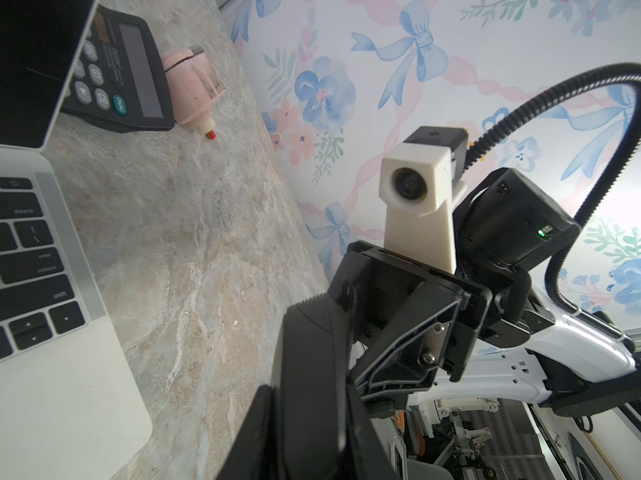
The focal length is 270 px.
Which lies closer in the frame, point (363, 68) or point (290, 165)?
point (363, 68)

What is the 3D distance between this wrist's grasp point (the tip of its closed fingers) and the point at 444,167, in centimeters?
12.5

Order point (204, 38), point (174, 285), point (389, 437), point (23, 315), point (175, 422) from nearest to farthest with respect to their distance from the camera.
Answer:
1. point (23, 315)
2. point (175, 422)
3. point (174, 285)
4. point (204, 38)
5. point (389, 437)

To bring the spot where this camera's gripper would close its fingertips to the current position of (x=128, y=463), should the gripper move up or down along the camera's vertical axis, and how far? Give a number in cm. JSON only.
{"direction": "down", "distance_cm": 9.9}

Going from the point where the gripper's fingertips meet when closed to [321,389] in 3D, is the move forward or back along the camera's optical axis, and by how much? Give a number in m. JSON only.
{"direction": "back", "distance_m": 0.020}

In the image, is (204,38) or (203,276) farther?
(204,38)

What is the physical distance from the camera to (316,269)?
2.123ft

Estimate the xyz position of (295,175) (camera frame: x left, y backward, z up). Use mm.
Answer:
(67, -700, 157)

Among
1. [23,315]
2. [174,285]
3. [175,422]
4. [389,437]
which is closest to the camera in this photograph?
[23,315]

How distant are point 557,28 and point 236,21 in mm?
654

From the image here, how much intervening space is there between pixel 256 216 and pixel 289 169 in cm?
27.4

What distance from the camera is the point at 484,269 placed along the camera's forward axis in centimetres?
23.2

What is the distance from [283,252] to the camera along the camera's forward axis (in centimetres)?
51.1

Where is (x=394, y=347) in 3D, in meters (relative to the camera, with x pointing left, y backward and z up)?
(-0.041, -0.153, -0.057)

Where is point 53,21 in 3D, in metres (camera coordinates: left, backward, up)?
(0.152, -0.147, 0.117)

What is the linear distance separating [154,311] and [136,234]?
70 mm

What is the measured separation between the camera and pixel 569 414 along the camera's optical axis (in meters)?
0.388

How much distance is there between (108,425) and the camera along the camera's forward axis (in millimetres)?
177

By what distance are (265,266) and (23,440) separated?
1.027 feet

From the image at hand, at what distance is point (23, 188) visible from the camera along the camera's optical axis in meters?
0.173

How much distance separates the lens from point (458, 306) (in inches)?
6.62

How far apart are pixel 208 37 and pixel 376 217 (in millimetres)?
497

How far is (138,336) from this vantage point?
21.8cm

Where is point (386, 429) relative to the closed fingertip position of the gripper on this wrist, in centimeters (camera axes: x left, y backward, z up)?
(-18.5, -66.0, -44.6)

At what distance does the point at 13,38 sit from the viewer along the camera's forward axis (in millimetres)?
140

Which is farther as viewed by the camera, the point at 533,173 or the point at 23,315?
the point at 533,173

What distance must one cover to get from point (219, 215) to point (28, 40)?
237 millimetres
